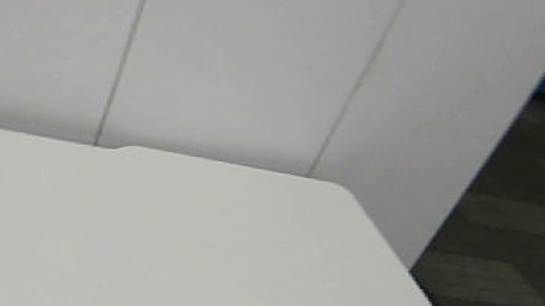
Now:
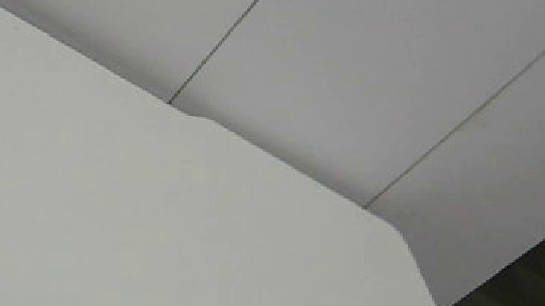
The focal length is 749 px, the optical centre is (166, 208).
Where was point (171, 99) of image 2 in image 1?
[95, 141]
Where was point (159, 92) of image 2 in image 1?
[81, 138]
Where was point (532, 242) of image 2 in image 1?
[482, 155]
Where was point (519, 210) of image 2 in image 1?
[456, 132]
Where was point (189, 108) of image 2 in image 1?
[114, 143]
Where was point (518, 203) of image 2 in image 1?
[451, 126]
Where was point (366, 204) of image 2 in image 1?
[306, 173]
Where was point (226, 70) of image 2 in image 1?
[132, 100]
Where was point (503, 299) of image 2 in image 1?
[539, 200]
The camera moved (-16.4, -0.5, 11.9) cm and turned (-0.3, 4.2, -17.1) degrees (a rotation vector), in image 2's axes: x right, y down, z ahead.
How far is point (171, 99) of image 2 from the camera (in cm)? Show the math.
Same point in image 1: (95, 141)
Lens distortion: small
Corrected for the turn = (95, 141) rotated by (0.3, -4.2, 17.1) degrees = (64, 110)
Parallax in x = 64 - 171 = -107 px
Pixels from centre = 64 - 166 = -102 px
Depth = (focal length × move right - pixels from centre × move ahead) / parallax = (749 × (-16.4) - (-102) × 11.9) / (-107) = (-12283.6 - (-1213.8)) / (-107) = -11069.8 / (-107) = 103.5 cm
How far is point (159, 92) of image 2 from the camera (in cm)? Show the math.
Same point in image 1: (81, 138)
Lens distortion: small
Corrected for the turn = (81, 138) rotated by (0.3, -4.2, 17.1) degrees = (51, 103)
Parallax in x = 51 - 159 = -108 px
Pixels from centre = 51 - 166 = -115 px
Depth = (focal length × move right - pixels from centre × move ahead) / parallax = (749 × (-16.4) - (-115) × 11.9) / (-108) = (-12283.6 - (-1368.5)) / (-108) = -10915.1 / (-108) = 101.1 cm
